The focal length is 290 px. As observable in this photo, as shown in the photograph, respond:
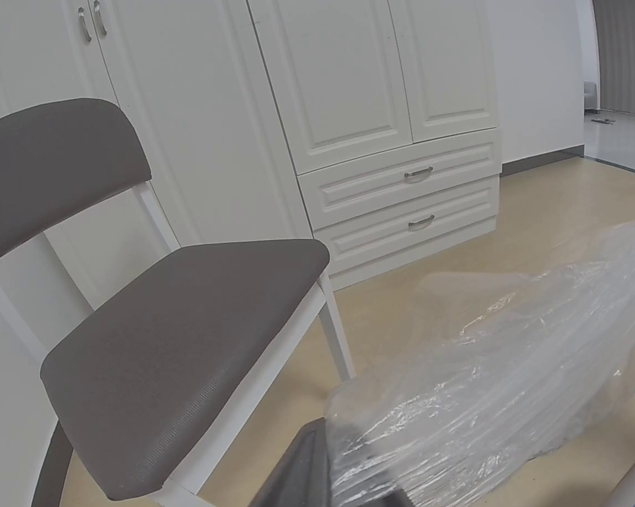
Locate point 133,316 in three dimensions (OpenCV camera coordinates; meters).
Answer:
(-0.264, 0.086, 0.360)

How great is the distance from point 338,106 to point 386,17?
0.316 m

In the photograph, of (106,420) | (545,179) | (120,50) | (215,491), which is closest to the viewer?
(106,420)

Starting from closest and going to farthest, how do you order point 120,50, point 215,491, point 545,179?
1. point 215,491
2. point 120,50
3. point 545,179

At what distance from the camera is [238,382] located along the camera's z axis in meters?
0.240

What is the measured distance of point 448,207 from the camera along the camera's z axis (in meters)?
1.014

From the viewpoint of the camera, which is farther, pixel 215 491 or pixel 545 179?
pixel 545 179

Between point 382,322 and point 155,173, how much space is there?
31.09 inches

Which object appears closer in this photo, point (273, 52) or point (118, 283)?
point (273, 52)

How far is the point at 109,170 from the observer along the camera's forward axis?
45.5cm

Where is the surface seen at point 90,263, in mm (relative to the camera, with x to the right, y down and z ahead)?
(-714, 19, 758)

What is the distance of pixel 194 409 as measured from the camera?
7.93 inches

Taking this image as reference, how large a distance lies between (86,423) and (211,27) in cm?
85.4

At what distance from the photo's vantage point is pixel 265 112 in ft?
2.430

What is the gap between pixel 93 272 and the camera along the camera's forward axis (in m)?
0.771

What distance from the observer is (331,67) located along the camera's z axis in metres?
0.731

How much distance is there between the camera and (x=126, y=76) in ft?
1.974

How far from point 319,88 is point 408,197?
452 mm

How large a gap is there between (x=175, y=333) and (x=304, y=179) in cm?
63.7

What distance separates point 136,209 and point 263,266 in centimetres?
59.3

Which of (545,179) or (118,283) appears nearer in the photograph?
(118,283)

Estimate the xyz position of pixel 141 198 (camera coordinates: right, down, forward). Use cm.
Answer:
(-36.4, -11.9, 53.8)

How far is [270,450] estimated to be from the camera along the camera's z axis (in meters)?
0.560
